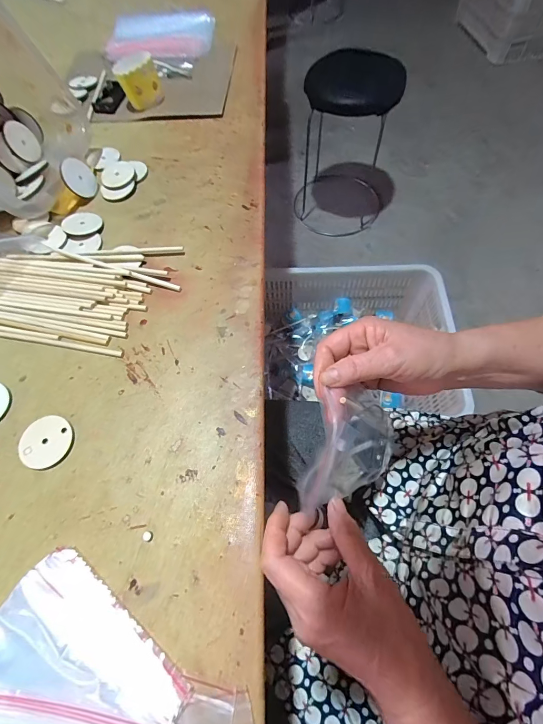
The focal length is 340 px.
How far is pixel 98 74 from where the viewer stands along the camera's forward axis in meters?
0.518

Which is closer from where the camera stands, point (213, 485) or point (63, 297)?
point (213, 485)

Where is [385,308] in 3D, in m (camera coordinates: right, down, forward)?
(0.345, -0.162, 1.033)

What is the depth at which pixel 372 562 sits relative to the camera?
0.242m

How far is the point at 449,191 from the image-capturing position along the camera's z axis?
1382 millimetres

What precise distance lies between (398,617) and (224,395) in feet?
0.672

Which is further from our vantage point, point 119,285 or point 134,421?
point 119,285

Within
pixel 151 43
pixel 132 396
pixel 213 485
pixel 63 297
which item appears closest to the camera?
pixel 213 485

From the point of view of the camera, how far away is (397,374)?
271 mm

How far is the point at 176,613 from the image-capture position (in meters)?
0.236

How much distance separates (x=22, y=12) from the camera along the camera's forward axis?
54.1cm

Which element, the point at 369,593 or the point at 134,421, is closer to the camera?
the point at 369,593

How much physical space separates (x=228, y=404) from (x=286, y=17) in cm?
163.0

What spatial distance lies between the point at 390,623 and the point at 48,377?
34.0 centimetres

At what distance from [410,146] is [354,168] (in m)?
0.244

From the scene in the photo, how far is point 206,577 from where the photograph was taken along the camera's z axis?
244 mm

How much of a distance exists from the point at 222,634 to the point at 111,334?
26.5cm

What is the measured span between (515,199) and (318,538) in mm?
1716

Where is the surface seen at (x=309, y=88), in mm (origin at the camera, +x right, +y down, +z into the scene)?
(100, -719, 895)

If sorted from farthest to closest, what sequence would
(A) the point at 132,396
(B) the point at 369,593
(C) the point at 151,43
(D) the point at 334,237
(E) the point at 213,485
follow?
(D) the point at 334,237
(C) the point at 151,43
(A) the point at 132,396
(E) the point at 213,485
(B) the point at 369,593

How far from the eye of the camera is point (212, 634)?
0.751ft

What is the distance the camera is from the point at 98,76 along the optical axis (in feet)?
1.689

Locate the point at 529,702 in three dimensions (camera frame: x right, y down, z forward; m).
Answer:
(0.151, 0.199, 0.199)
